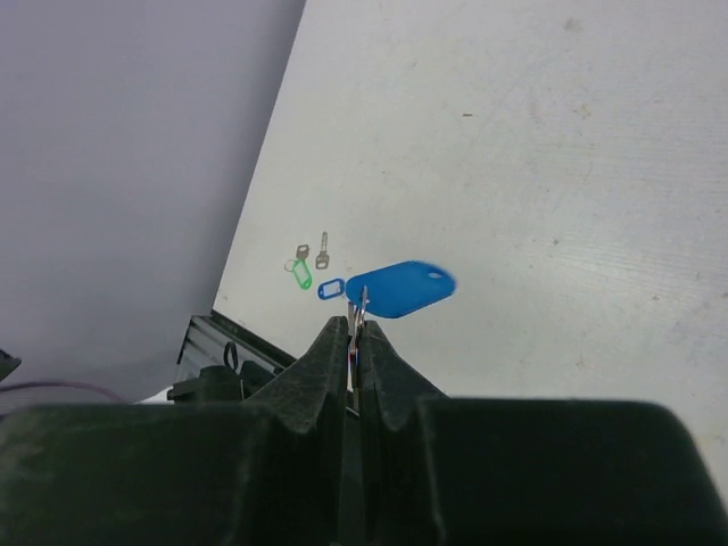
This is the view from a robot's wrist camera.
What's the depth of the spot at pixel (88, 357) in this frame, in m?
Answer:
0.705 m
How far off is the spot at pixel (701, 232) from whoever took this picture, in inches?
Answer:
13.4 in
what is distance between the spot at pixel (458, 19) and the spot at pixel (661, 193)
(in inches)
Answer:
12.9 in
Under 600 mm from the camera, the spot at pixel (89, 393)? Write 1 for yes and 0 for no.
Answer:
0
